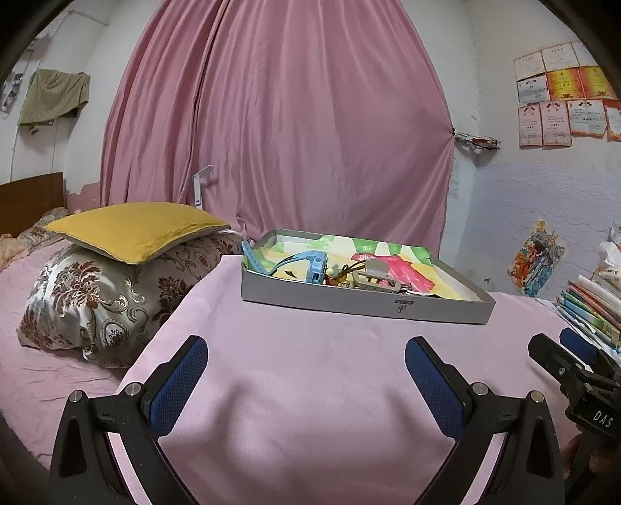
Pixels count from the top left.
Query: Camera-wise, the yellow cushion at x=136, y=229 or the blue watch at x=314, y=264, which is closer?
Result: The blue watch is nearer.
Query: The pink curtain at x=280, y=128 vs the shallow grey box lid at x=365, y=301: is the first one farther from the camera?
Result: yes
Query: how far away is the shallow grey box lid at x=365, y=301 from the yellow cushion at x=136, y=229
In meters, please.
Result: They're about 0.617 meters apart.
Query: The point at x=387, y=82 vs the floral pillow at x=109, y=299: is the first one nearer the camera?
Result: no
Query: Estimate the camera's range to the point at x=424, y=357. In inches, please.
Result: 3.5 inches, roughly.
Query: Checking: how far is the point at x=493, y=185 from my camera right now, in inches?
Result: The camera is 46.0 inches from the point at x=493, y=185.
